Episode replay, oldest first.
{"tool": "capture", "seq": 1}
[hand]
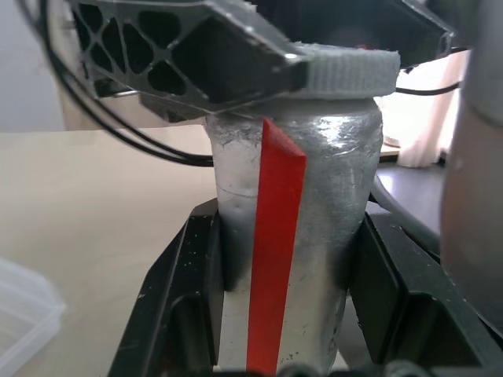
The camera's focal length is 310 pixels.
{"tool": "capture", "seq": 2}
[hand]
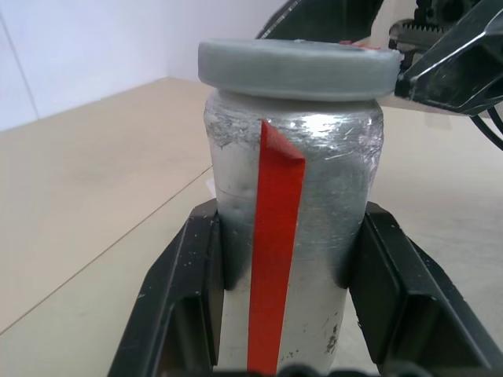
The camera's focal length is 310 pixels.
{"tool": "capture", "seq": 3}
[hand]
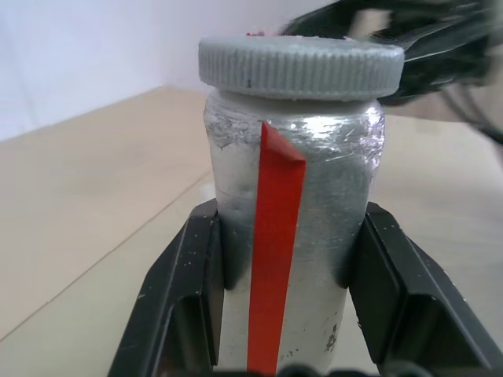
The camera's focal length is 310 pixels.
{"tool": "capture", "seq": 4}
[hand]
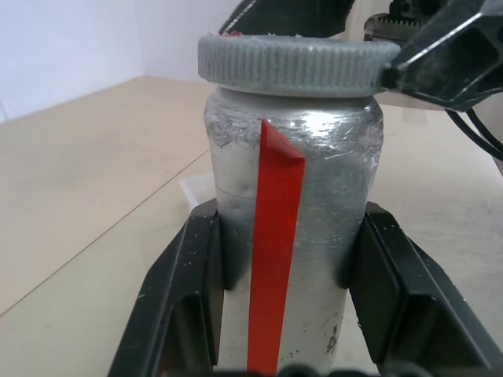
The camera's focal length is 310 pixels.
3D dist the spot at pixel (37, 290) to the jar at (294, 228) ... 24.8 centimetres
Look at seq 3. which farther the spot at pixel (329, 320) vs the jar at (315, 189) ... The spot at pixel (329, 320)
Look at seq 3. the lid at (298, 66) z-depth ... 5.7 centimetres
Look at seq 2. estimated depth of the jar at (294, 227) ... 6.7 centimetres
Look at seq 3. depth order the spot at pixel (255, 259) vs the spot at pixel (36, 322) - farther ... The spot at pixel (36, 322)
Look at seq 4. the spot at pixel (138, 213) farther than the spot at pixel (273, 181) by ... 25.0 centimetres
